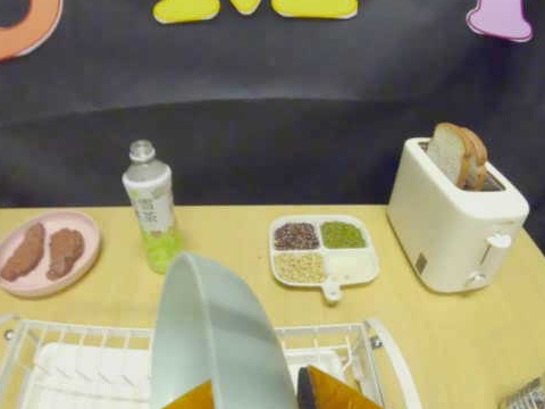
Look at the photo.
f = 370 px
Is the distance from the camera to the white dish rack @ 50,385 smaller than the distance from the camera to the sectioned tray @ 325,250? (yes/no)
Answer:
yes
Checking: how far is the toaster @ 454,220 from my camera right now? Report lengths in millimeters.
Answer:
Maybe 431 millimeters.
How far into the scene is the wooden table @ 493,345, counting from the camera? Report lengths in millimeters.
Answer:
Its depth is about 403 millimeters.
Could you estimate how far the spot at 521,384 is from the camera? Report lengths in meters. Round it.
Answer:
Estimated at 0.34 meters.
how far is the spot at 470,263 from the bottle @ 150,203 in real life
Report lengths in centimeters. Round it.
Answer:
Looks like 45 centimeters.
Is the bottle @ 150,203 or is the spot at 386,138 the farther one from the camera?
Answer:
The spot at 386,138, I'd say.
